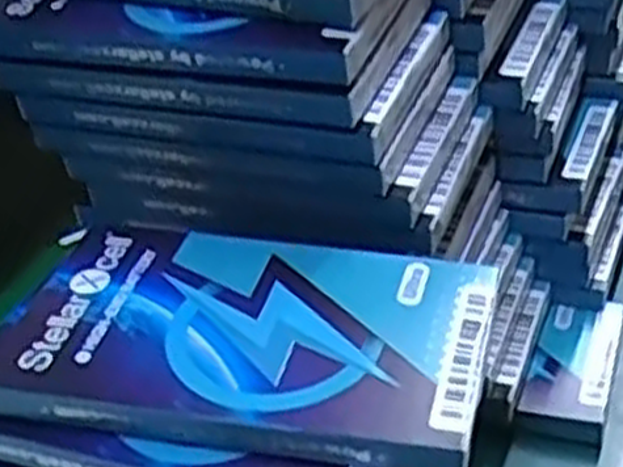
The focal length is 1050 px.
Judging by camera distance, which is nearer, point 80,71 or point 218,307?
point 218,307

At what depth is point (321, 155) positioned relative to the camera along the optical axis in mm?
335

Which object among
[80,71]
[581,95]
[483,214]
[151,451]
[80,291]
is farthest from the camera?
[581,95]

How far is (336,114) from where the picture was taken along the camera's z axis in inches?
12.65

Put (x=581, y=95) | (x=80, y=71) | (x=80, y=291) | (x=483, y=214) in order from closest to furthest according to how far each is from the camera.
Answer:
(x=80, y=291) < (x=80, y=71) < (x=483, y=214) < (x=581, y=95)

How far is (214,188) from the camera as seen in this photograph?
1.215 ft

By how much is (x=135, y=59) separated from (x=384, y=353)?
0.13m

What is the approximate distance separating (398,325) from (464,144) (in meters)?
0.11

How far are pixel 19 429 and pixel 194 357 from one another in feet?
0.17

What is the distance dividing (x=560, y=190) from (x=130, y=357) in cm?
20.6

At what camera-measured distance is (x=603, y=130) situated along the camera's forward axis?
462 mm

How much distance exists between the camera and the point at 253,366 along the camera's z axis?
28.6 centimetres

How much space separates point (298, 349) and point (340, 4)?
10.2 centimetres

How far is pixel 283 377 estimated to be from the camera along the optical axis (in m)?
0.28

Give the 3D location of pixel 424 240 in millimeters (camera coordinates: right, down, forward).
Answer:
(38, 2, 347)

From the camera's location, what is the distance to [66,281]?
0.32m

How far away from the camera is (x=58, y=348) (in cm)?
29.8

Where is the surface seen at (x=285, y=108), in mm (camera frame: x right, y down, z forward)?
(-8, -39, 328)

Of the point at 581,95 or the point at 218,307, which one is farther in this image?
the point at 581,95

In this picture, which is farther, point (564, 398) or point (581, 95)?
point (581, 95)

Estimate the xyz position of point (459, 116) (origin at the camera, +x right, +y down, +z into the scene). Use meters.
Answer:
(0.054, -0.043, 0.381)

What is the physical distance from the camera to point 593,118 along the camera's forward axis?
0.46 metres

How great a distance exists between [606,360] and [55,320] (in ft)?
0.79
